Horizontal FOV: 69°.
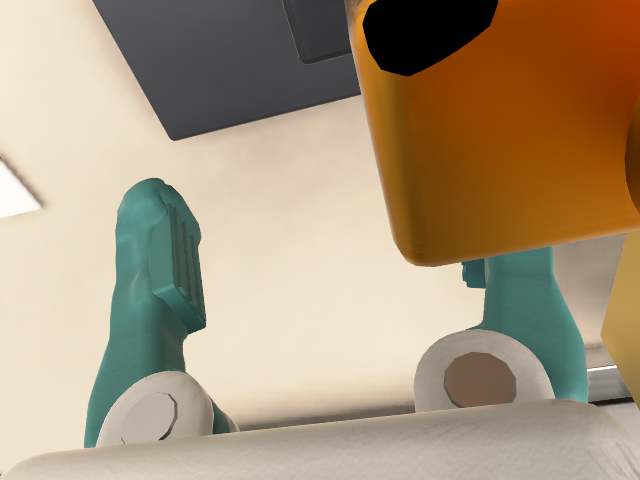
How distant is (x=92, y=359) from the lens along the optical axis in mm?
270

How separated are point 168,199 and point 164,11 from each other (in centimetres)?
5.2

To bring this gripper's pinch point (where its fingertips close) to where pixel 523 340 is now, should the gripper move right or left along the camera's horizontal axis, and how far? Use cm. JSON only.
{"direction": "right", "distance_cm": 2.9}

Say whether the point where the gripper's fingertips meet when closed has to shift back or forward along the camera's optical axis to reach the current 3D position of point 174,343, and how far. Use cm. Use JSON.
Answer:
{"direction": "back", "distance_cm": 2.7}

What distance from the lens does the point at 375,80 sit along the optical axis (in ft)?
0.063

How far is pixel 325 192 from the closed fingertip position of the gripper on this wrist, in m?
0.065

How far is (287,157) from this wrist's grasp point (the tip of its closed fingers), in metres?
0.056

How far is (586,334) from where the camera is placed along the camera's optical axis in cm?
25.6

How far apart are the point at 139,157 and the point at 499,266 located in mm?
141

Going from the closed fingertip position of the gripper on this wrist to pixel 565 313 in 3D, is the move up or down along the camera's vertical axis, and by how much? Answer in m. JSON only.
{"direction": "down", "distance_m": 0.028}

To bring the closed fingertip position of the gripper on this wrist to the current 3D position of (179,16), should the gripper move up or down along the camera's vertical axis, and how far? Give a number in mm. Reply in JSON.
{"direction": "up", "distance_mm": 44}

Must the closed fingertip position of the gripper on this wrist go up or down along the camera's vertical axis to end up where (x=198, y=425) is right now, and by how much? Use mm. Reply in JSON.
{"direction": "down", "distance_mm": 45}

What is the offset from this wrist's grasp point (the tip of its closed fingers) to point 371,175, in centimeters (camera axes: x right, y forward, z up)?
(2.0, 5.9, 0.8)

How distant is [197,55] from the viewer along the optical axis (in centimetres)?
13.4

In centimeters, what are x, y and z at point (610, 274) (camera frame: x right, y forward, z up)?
(13.8, 22.2, -1.6)

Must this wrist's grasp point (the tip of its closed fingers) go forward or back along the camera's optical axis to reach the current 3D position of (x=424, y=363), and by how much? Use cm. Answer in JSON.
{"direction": "back", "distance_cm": 5.4}

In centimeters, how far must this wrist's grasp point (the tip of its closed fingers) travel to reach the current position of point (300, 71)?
3.7

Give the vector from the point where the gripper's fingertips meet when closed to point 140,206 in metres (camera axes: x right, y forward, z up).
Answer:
(-0.044, -0.009, -0.009)

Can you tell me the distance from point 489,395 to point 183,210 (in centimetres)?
8.8

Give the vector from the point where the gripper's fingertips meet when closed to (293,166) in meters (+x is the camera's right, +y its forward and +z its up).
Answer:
(-0.011, 0.056, 0.011)
